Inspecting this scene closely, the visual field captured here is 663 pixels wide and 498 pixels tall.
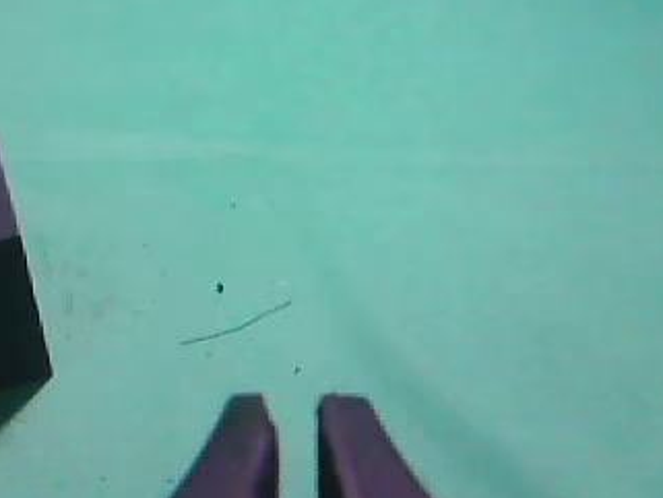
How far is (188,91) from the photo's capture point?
0.42 metres

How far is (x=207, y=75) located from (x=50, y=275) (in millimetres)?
133

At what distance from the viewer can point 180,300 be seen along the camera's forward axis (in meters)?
0.33

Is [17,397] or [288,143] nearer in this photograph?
[17,397]

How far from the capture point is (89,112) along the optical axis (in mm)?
410

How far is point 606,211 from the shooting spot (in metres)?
0.37

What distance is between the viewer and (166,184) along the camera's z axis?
37.5 centimetres

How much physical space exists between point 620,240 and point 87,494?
19.5cm

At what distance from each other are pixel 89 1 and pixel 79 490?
0.930 feet

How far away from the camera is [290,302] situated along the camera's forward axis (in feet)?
1.08

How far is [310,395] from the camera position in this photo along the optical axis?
0.30m

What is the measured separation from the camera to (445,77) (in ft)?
1.42

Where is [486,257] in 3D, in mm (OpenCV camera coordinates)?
(52, 3, 347)

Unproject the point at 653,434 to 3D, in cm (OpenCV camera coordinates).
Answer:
(9.0, 5.1, 29.2)

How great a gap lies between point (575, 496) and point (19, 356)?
159 millimetres

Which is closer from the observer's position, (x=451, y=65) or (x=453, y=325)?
(x=453, y=325)

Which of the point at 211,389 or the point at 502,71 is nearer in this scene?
the point at 211,389
